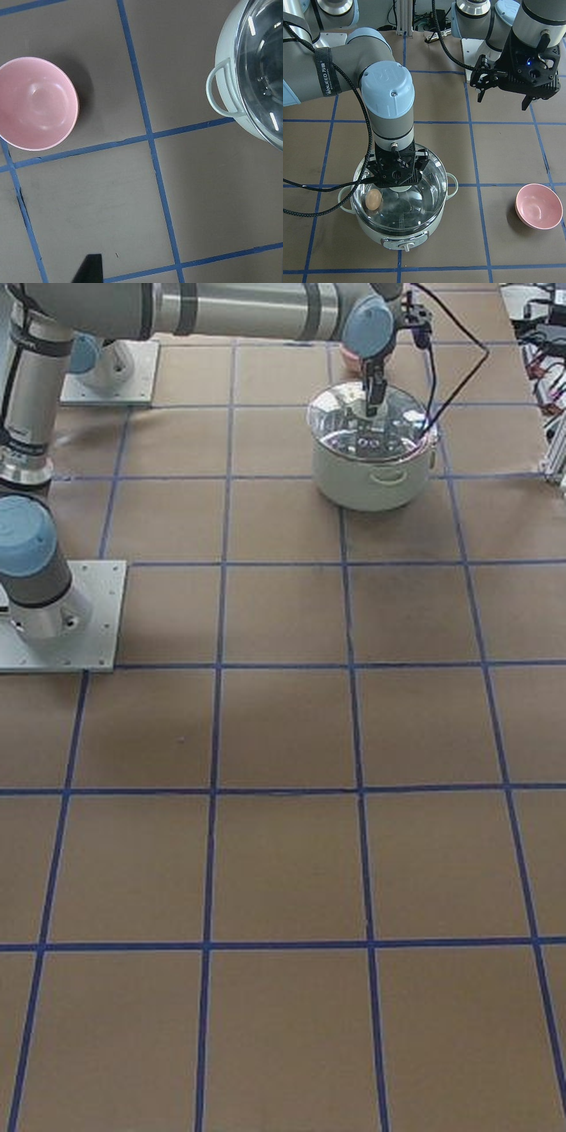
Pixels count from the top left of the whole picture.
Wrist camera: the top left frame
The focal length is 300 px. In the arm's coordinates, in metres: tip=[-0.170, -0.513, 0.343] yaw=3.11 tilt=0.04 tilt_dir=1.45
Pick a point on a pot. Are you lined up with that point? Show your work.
Pot: at (224, 89)
Where the gripper would land: (176, 159)
Error right in the picture ≈ 0.066 m
Error up in the picture ≈ 0.109 m
Picture right, in the arm's axes = (cos(yaw), sin(yaw)) = (cos(3.11), sin(3.11)) = (-1.000, 0.032)
Picture up, in the arm's axes = (-sin(yaw), cos(yaw)) = (-0.032, -1.000)
Move = error right × picture right + error up × picture up = 0.066 × (-1.000, 0.032) + 0.109 × (-0.032, -1.000) = (-0.069, -0.107) m
New position = tip + move = (-0.170, -0.513) + (-0.069, -0.107) = (-0.239, -0.620) m
Distance to move = √((-0.069)² + (-0.107)²) = 0.127 m
Lined up (within 0.02 m)? 0.127 ≥ 0.02, so no
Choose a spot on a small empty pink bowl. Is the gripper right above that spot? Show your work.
Small empty pink bowl: at (32, 103)
Where the gripper would land: (176, 159)
Error right in the picture ≈ -0.229 m
Error up in the picture ≈ 0.097 m
Picture right, in the arm's axes = (cos(yaw), sin(yaw)) = (cos(3.11), sin(3.11)) = (-1.000, 0.032)
Picture up, in the arm's axes = (-sin(yaw), cos(yaw)) = (-0.032, -1.000)
Move = error right × picture right + error up × picture up = -0.229 × (-1.000, 0.032) + 0.097 × (-0.032, -1.000) = (0.226, -0.104) m
New position = tip + move = (-0.170, -0.513) + (0.226, -0.104) = (0.056, -0.617) m
Distance to move = √(0.226² + (-0.104)²) = 0.249 m
Lined up (within 0.02 m)? 0.249 ≥ 0.02, so no
